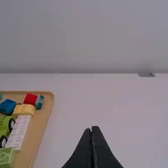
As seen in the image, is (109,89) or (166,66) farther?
(166,66)

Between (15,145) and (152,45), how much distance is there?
0.558 metres

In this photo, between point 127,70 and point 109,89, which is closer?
point 109,89

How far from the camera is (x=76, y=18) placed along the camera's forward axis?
0.486m

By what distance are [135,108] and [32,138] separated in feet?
0.910

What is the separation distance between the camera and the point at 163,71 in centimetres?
58.9

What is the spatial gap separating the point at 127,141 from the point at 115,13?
0.418 metres

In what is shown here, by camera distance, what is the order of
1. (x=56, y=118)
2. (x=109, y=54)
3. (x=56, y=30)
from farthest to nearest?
(x=109, y=54) → (x=56, y=30) → (x=56, y=118)

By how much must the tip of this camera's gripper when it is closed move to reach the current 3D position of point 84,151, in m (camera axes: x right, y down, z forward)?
(-0.005, -0.005, -0.033)

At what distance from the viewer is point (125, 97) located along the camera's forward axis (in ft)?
1.395

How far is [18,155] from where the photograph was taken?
10.65 inches

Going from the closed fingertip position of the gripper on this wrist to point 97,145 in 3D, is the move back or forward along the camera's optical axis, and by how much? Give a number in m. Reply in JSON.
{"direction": "back", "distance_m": 0.028}

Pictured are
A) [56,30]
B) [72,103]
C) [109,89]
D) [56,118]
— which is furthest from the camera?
[56,30]

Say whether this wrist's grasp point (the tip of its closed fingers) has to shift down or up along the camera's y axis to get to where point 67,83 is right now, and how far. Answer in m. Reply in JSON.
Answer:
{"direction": "up", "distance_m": 0.036}

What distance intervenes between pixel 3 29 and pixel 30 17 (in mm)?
111

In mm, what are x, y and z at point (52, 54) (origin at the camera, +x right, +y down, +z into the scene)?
(-123, -117, 556)

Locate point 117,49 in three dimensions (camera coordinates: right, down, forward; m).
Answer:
(0.133, -0.137, 0.543)

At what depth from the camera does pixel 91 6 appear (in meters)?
0.466

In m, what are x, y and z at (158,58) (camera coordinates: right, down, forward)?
(0.312, -0.110, 0.557)

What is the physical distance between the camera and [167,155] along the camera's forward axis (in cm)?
26.3

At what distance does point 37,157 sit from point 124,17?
1.628ft

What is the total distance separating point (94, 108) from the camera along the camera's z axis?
38.6cm

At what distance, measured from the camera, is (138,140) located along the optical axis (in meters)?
0.295

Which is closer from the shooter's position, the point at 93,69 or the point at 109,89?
the point at 109,89

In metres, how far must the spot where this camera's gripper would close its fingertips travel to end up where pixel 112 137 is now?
0.235

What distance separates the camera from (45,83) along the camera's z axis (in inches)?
19.79

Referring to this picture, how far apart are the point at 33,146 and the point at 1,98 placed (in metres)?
0.219
